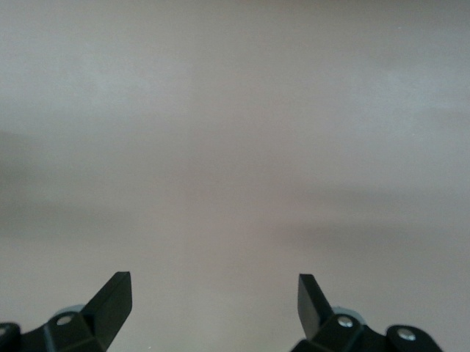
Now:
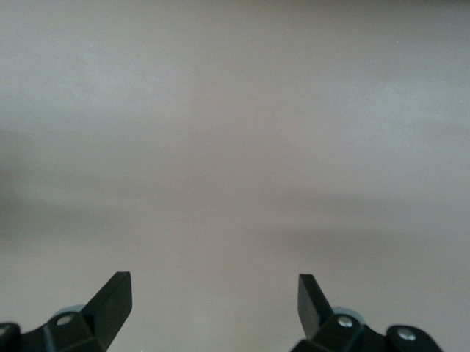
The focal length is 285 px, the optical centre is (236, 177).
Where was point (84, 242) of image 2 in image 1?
[88, 241]
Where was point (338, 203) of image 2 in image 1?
[342, 197]
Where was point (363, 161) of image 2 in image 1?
[367, 153]
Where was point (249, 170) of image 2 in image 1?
[250, 165]
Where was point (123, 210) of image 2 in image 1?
[125, 208]
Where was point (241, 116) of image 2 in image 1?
[240, 111]
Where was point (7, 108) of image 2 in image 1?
[9, 110]
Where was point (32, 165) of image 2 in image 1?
[35, 166]
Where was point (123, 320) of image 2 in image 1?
on the gripper
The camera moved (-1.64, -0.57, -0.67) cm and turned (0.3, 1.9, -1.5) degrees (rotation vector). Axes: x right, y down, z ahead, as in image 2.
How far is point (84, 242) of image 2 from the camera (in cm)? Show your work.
Same point in image 1: (88, 241)
Lens distortion: small
With the camera's turn undone = (88, 241) rotated by (-0.3, -1.9, 1.5) degrees = (74, 240)
Parallax in x = 74 − 84 = -10 px
Pixels from centre = 74 − 236 = -162 px
Depth = (focal length × move right − pixels from centre × move ahead) ÷ parallax = (285 × (-1.64) − (-162) × (-0.67)) ÷ (-10) = (-467.4 − 108.54) ÷ (-10) = -575.94 ÷ (-10) = 57.6 cm
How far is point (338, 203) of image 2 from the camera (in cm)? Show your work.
Same point in image 1: (342, 197)
Lens distortion: small
With the camera's turn undone = (342, 197) rotated by (-0.3, -1.9, 1.5) degrees = (331, 201)
Parallax in x = 331 − 338 = -7 px, too small to triangulate
Depth by eye ≈ 56.6 cm
